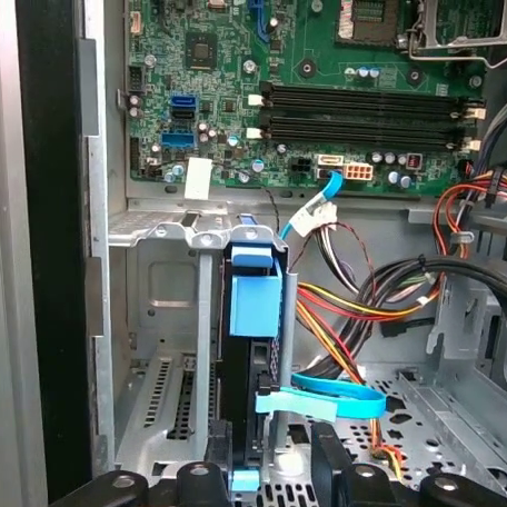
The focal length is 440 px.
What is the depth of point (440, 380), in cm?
35.1
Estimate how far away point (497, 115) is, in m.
0.308
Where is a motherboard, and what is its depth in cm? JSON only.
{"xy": [286, 91], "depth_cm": 29.1}
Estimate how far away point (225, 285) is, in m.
0.185
